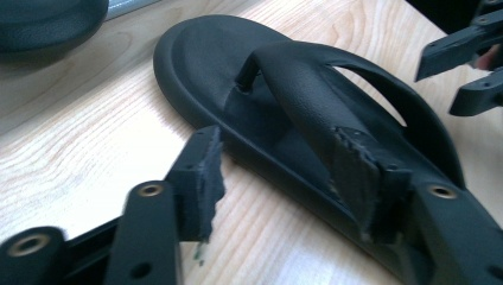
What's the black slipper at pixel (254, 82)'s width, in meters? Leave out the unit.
0.08
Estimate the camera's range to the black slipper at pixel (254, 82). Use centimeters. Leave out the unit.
16
